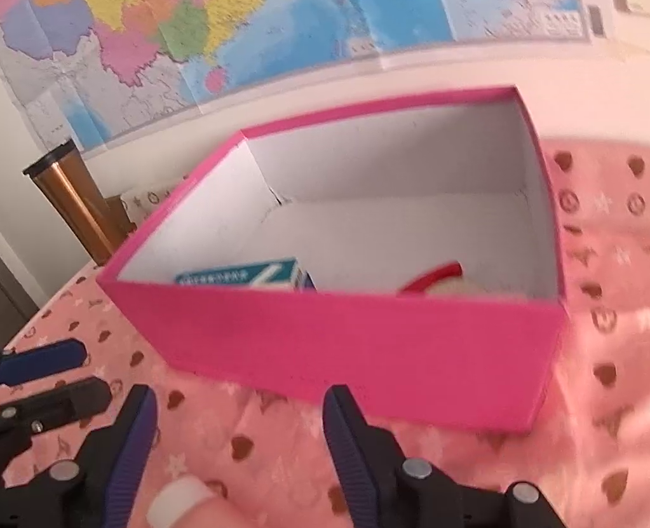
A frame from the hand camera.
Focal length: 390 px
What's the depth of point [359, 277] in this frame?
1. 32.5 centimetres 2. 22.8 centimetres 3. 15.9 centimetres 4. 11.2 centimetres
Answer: 1
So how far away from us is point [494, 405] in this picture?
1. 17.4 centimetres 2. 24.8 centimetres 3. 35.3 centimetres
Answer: 1
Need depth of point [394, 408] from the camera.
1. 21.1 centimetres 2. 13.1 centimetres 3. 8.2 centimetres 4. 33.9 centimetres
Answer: 1
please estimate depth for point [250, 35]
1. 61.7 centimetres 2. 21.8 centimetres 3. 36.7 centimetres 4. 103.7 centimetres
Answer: 3
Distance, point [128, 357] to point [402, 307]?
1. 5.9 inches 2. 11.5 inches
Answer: 2
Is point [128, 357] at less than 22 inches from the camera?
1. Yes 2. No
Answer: 1
